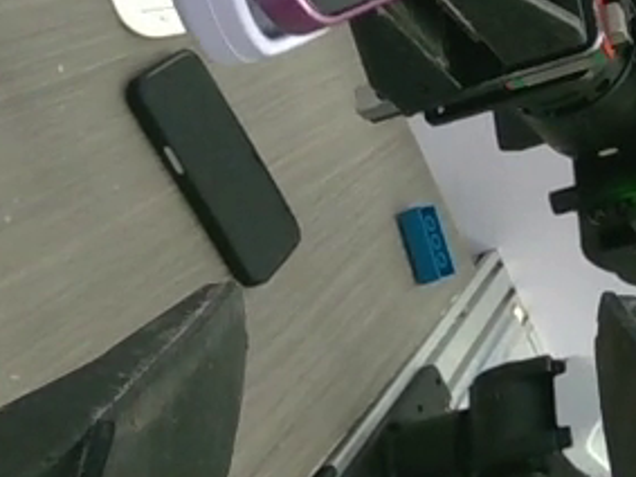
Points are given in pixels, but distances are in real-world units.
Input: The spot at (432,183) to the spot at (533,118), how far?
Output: about 570 millimetres
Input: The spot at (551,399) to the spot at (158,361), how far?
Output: about 544 millimetres
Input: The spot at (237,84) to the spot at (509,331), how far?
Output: about 382 millimetres
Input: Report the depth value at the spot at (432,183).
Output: about 895 millimetres
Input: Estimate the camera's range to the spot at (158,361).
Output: about 109 millimetres
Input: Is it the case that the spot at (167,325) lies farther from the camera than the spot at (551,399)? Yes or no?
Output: no
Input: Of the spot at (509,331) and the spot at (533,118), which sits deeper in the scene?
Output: the spot at (509,331)
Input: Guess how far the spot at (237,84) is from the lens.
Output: about 692 millimetres
